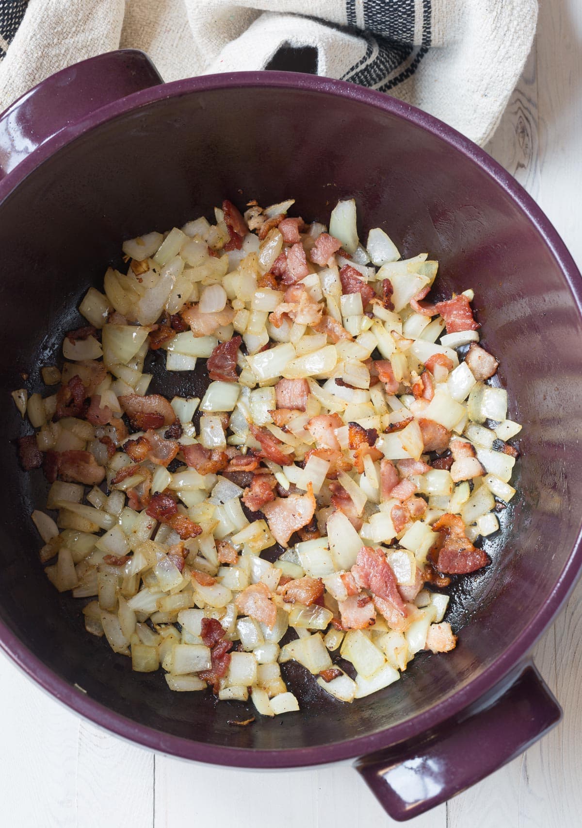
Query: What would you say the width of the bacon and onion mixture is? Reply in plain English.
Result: I'd say 21.2 centimetres.
